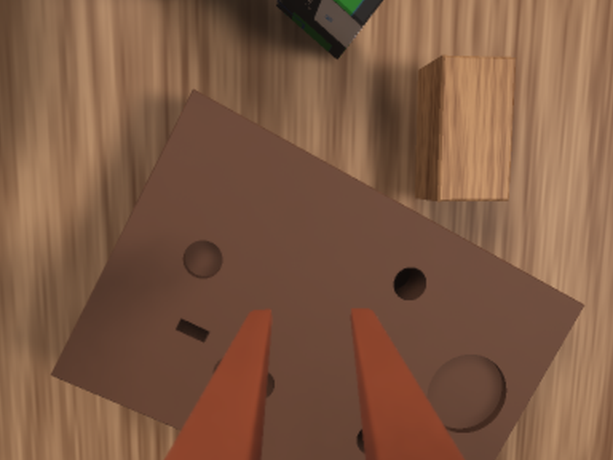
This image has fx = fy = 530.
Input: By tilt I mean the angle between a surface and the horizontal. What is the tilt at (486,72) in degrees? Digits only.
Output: 0
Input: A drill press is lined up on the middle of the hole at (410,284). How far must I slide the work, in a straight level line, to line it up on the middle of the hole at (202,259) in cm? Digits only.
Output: 7.8
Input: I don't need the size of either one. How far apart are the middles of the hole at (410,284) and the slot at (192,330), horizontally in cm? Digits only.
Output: 8.3
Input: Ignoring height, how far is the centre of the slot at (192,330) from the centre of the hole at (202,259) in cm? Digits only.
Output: 2.7
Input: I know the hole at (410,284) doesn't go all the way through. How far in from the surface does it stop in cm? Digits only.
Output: 2.2
